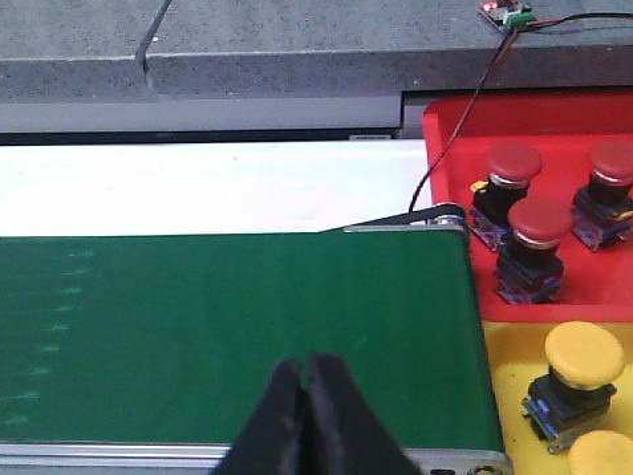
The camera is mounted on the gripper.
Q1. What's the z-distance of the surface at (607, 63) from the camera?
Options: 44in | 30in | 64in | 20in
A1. 20in

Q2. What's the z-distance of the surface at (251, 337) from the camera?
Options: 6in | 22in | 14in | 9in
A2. 14in

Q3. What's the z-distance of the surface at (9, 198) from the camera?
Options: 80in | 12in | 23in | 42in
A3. 23in

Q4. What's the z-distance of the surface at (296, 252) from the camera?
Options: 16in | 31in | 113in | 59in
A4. 16in

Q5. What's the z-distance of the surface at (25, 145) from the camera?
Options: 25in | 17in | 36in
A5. 25in

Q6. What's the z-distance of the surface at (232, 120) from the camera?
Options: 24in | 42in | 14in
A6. 24in

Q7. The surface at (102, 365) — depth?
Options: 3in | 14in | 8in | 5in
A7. 14in

